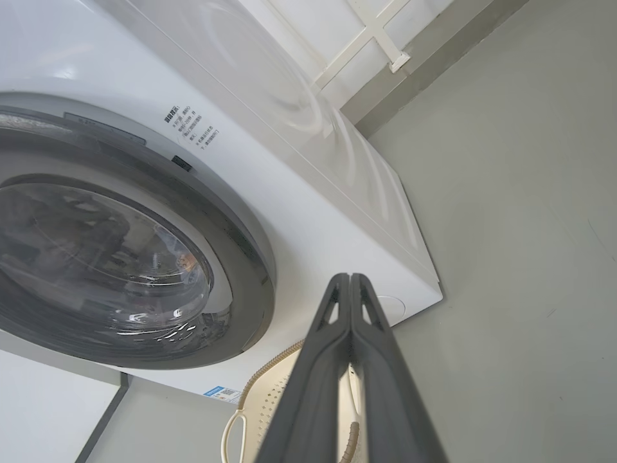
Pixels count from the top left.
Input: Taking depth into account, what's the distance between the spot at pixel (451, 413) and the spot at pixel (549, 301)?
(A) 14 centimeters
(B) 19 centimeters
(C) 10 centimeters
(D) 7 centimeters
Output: (B)
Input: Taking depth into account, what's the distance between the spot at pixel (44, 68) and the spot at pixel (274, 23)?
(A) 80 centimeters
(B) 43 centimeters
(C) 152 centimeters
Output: (A)
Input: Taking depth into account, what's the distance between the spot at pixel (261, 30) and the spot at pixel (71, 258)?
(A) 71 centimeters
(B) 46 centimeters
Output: (B)
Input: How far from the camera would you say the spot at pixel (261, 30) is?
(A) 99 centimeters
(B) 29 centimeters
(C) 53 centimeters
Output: (C)
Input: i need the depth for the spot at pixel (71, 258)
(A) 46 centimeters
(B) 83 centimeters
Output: (A)
